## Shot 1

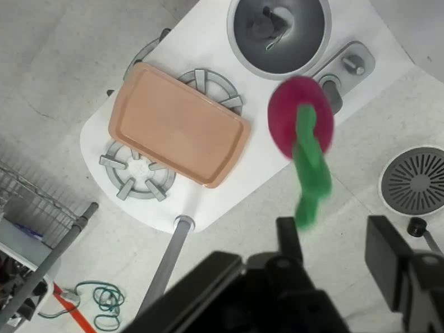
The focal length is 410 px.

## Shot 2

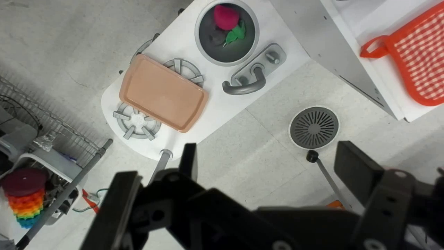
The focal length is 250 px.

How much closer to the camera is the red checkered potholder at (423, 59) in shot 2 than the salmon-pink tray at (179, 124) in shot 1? 16.6 inches
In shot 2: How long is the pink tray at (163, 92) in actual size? about 9.0 inches
